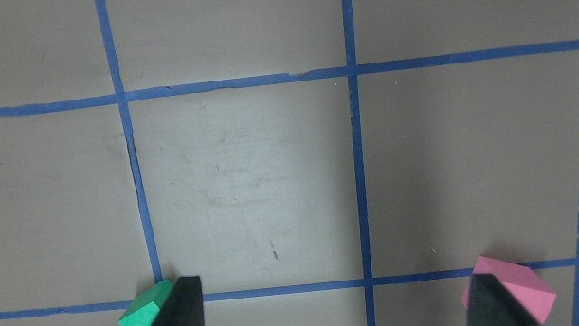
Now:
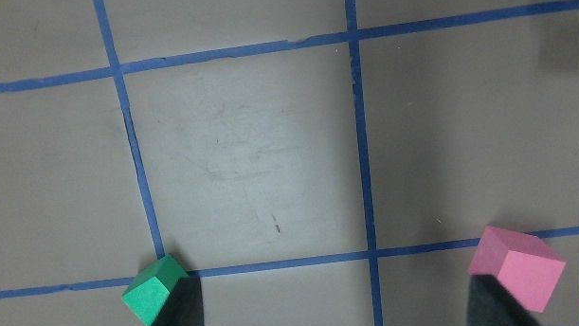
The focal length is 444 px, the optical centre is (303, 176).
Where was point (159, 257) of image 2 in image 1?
[157, 281]
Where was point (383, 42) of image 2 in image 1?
[381, 77]
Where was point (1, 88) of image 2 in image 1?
[7, 112]
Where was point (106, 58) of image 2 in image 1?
[112, 85]
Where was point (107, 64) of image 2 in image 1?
[112, 92]
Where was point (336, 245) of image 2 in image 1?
[332, 273]
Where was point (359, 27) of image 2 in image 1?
[358, 62]
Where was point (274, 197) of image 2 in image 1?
[272, 224]
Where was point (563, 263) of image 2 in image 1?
[554, 295]
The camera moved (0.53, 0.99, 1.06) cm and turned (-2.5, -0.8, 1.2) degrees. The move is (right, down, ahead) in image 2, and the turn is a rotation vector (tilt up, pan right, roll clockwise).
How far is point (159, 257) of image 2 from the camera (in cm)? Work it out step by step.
Match in image 1: (157, 281)
Lens distortion: small
With the camera's turn undone = (157, 281) rotated by (2.5, 0.8, -1.2) degrees = (167, 263)
Parallax in x = 167 - 159 = 8 px, too small to triangulate
Estimated depth: about 50.8 cm
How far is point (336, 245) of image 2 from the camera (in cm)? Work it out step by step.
Match in image 1: (332, 273)
Lens distortion: small
With the camera's turn undone = (332, 273) rotated by (2.5, 0.8, -1.2) degrees = (340, 252)
Parallax in y = 252 - 245 = 7 px, too small to triangulate
Estimated depth: about 50.0 cm
